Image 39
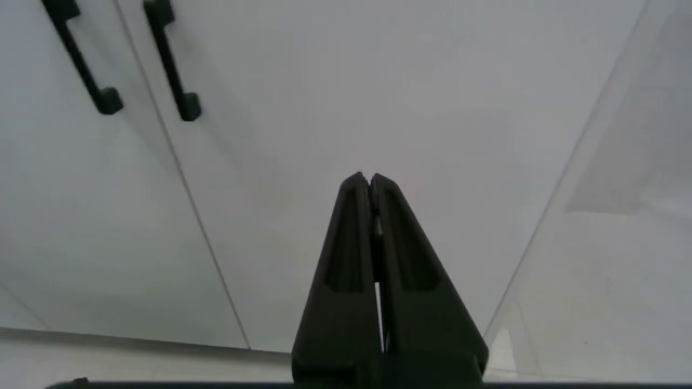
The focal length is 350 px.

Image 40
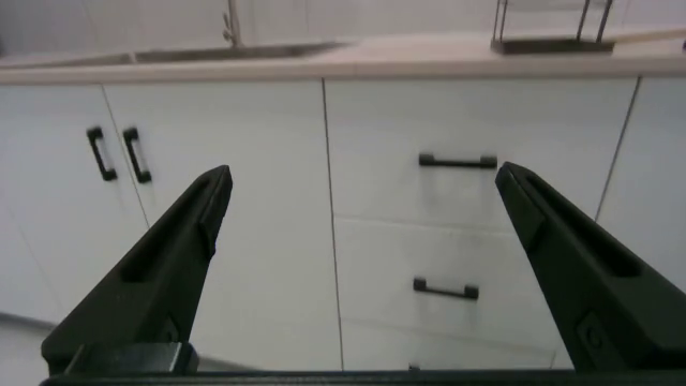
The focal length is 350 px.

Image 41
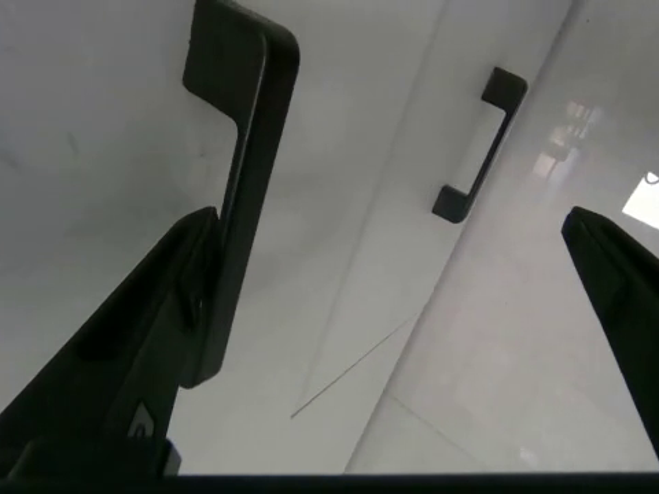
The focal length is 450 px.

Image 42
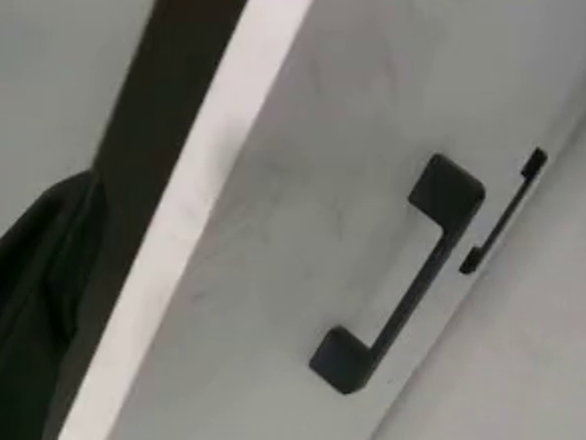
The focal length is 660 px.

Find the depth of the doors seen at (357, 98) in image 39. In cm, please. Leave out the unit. 27.6
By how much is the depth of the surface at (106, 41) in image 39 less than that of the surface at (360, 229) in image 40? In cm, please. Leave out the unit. 29.1
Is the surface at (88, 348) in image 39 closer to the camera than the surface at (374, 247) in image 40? no
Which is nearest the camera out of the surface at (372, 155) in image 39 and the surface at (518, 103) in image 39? surface at (518, 103) in image 39
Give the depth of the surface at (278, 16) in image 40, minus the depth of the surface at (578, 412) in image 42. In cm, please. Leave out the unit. 44.8
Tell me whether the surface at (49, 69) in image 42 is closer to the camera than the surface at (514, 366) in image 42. yes
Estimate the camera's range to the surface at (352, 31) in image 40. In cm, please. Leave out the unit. 100.8
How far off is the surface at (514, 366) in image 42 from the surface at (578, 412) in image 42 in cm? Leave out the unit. 7.0
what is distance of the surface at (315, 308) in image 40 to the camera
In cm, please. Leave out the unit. 65.7
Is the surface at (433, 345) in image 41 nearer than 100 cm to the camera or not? yes
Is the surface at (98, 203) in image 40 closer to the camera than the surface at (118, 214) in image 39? no
